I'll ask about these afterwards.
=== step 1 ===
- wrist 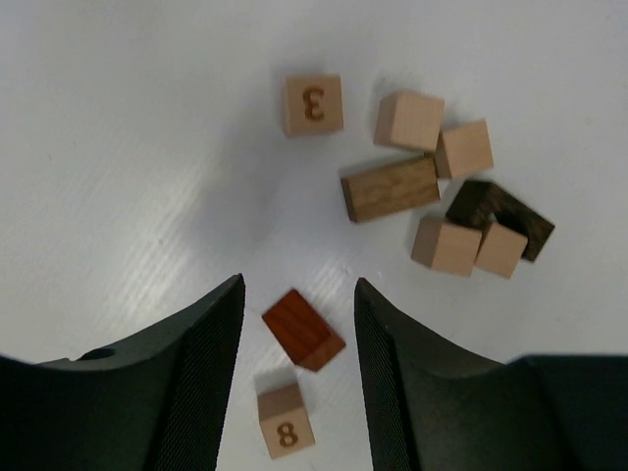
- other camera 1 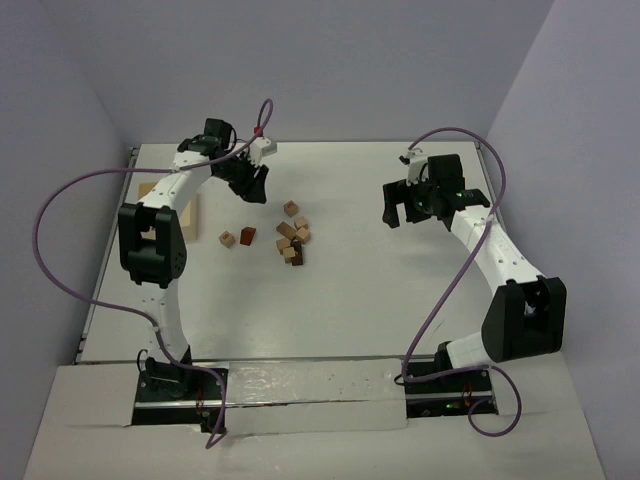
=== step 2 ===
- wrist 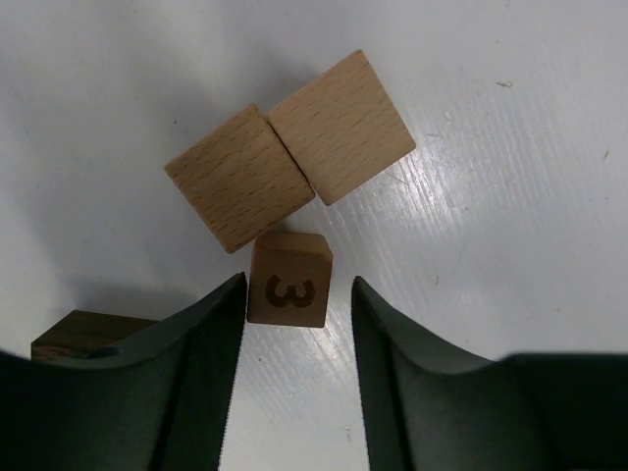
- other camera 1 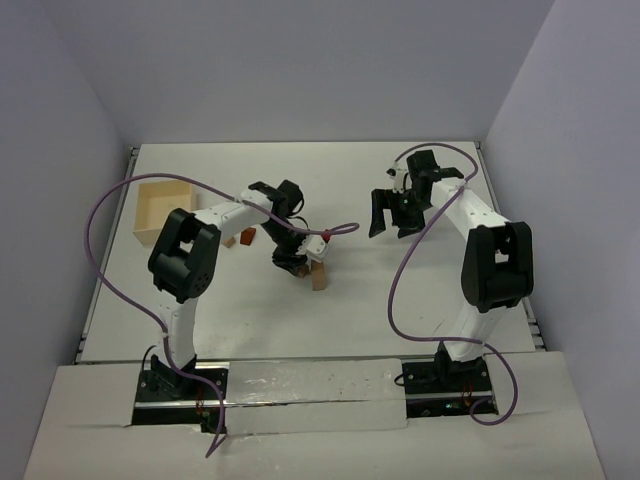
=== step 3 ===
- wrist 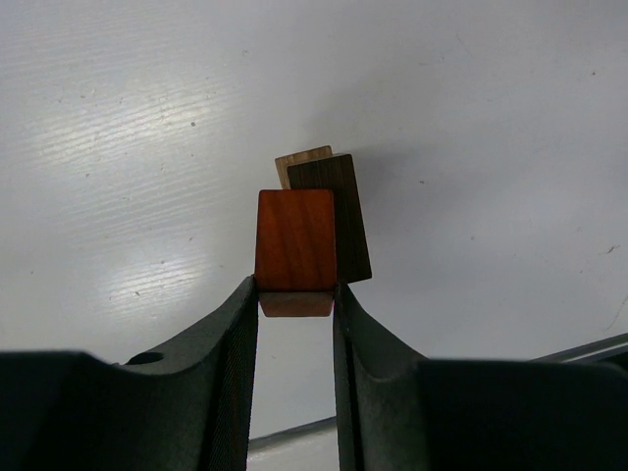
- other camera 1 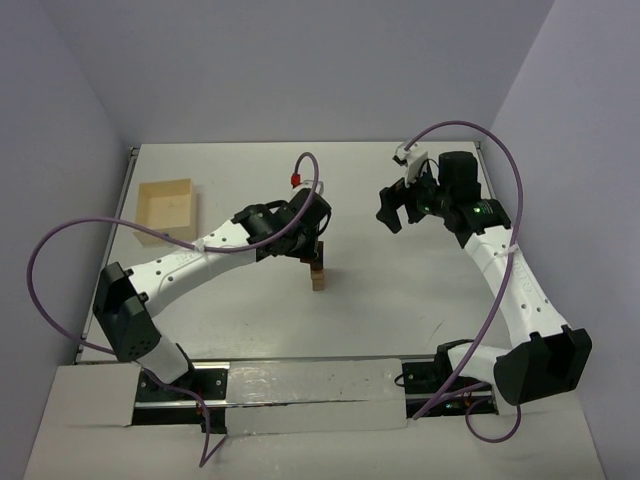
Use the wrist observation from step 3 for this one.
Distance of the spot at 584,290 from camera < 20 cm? No
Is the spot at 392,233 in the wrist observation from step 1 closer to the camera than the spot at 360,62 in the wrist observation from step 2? No
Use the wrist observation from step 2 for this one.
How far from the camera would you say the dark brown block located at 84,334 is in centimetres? 15.1 cm
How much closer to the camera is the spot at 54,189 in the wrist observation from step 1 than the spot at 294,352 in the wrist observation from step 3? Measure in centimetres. 11.7 cm
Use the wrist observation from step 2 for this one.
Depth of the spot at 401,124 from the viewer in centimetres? 10.1 cm
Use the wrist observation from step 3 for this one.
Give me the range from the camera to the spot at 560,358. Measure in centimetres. 36.4 cm
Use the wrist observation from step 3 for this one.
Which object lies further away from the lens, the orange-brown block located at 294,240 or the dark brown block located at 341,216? The dark brown block
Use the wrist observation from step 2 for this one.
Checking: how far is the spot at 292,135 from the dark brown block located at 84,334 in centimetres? 11.9 cm
